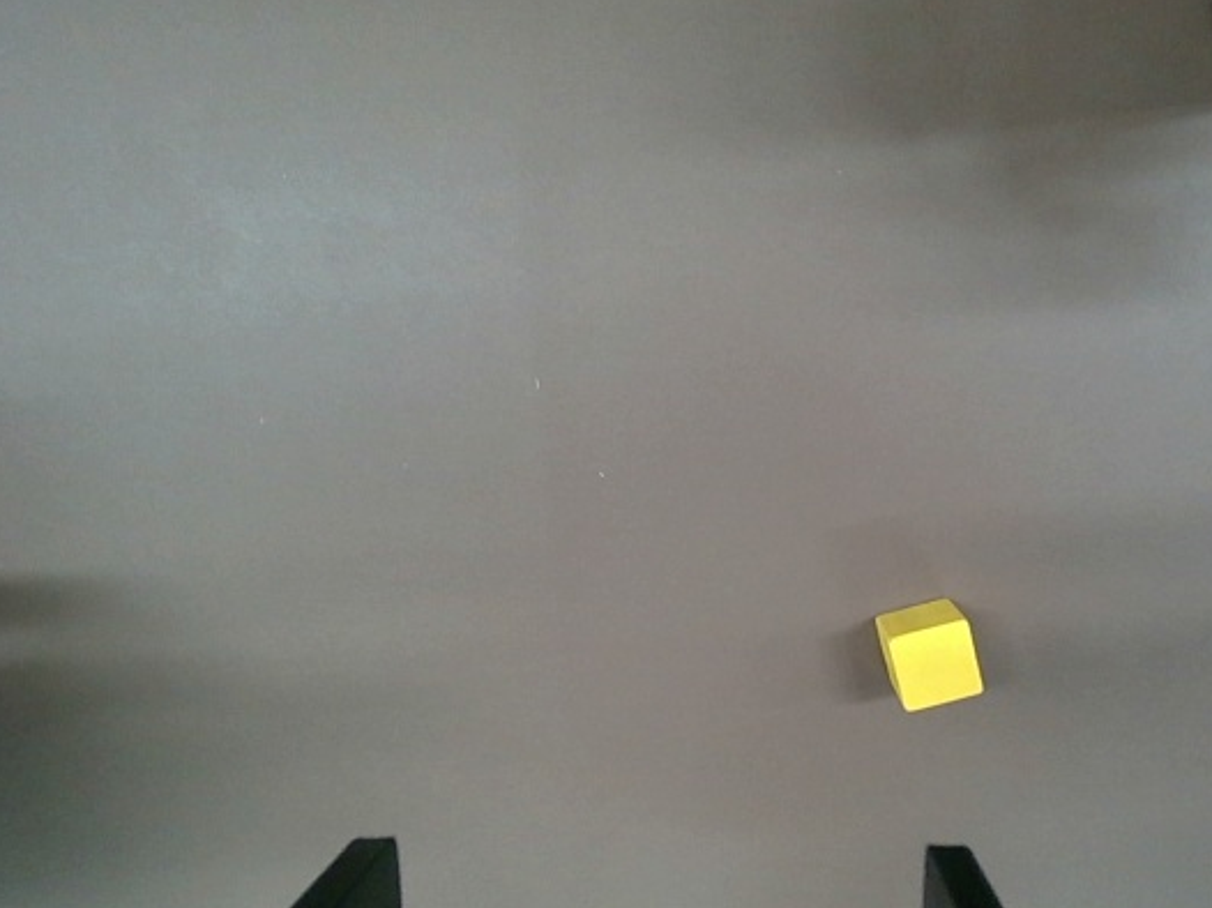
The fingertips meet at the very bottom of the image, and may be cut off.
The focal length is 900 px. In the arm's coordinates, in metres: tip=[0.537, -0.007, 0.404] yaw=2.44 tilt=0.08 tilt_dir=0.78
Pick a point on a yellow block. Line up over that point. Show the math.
Yellow block: pixel (925, 641)
Where the gripper would land: (709, 515)
Error right in the picture: about 0.127 m
Error up in the picture: about -0.070 m
Picture right, in the arm's axes = (cos(yaw), sin(yaw)) = (cos(2.44), sin(2.44)) = (-0.764, 0.645)
Picture up, in the arm's axes = (-sin(yaw), cos(yaw)) = (-0.645, -0.764)
Move = error right * picture right + error up * picture up = 0.127 * (-0.764, 0.645) + (-0.070) * (-0.645, -0.764) = (-0.052, 0.135) m
New position = tip + move = (0.537, -0.007) + (-0.052, 0.135) = (0.485, 0.128) m
Distance to move = sqrt((-0.052)^2 + 0.135^2) = 0.145 m
Lined up to begin with (within 0.02 m)? 0.145 >= 0.02, so no
